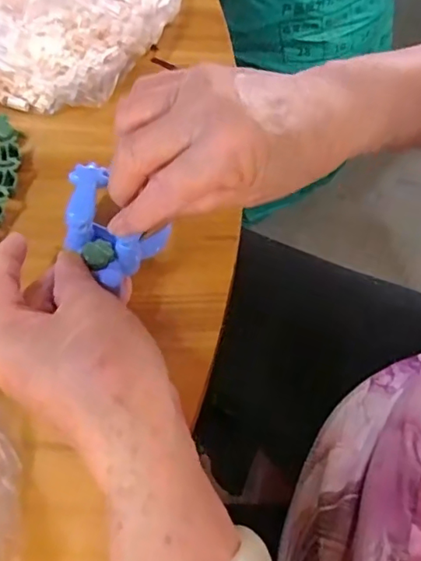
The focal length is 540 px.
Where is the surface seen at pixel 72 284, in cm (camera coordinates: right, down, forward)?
(-6.2, 0.1, 24.7)

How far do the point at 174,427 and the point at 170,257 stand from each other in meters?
0.123

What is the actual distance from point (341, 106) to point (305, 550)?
0.268 m

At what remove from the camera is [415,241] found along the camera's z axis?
118.9 centimetres

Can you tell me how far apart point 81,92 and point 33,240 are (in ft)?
0.355

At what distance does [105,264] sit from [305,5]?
0.701 meters

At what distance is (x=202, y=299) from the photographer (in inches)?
12.18

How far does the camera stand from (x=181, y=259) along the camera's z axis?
1.045ft

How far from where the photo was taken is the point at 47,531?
10.25 inches

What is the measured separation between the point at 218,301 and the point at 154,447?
0.115 meters

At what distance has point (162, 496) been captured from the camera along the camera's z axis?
0.204 m

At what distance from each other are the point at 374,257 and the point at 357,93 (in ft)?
3.257

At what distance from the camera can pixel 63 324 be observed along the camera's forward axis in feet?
0.728

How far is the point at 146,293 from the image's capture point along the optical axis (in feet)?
1.011

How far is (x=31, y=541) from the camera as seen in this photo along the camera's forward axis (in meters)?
0.256

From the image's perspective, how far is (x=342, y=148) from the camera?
25.6 centimetres

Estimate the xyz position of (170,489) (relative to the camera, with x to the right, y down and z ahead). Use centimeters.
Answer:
(-1.5, 7.4, 20.7)

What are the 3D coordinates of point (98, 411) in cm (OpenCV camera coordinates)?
(-4.1, 4.7, 20.7)
